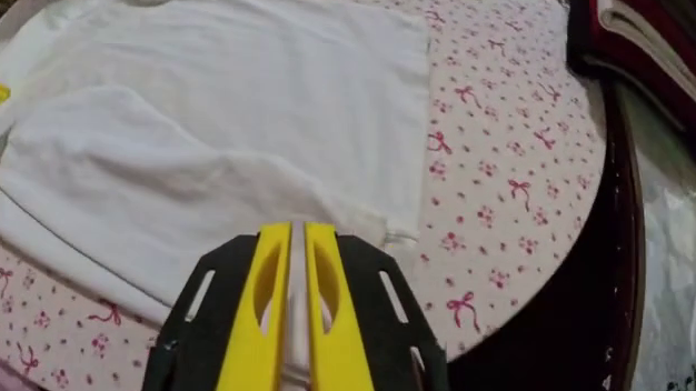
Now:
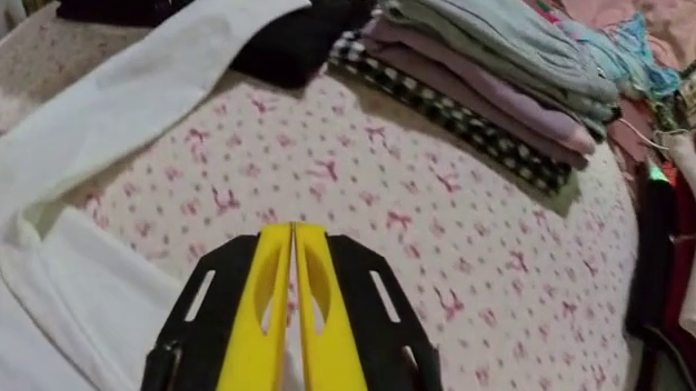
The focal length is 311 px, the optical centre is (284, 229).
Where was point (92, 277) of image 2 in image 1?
[111, 79]
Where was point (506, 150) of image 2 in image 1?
out of view
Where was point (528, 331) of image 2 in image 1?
[459, 52]
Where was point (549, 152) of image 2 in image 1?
out of view
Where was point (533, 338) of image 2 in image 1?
[465, 56]
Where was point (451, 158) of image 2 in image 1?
out of view
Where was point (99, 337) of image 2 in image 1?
[118, 103]
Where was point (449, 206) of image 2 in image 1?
out of view
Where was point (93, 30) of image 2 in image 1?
out of view
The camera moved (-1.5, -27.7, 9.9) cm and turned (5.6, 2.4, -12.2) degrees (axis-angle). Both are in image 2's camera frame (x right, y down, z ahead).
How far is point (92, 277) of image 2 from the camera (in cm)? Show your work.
Match in image 1: (111, 79)
Lens distortion: too large to triangulate
Estimated depth ≈ 29.0 cm
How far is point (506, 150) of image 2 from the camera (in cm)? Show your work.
Match in image 1: out of view, so can't triangulate
Estimated depth ≈ 38.8 cm
